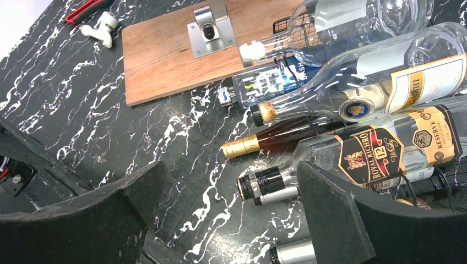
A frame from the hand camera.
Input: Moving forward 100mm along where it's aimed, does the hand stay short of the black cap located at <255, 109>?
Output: Yes.
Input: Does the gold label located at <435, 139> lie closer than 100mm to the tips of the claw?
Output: No.
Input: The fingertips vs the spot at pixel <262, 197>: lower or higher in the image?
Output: The fingertips are higher in the image.
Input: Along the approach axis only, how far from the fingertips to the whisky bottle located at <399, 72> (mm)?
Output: Along where the gripper points, the separation between its tips and the whisky bottle located at <399, 72> is 131mm.
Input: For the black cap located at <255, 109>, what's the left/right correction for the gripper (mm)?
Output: The left/right displacement of the black cap located at <255, 109> relative to the tool tip is 30mm to the right.
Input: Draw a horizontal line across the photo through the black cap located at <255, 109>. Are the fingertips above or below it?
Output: In the photo, the fingertips are below the black cap located at <255, 109>.
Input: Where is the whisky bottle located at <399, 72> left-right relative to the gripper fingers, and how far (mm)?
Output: The sideways correction needed to align the end effector with the whisky bottle located at <399, 72> is 182mm to the right.
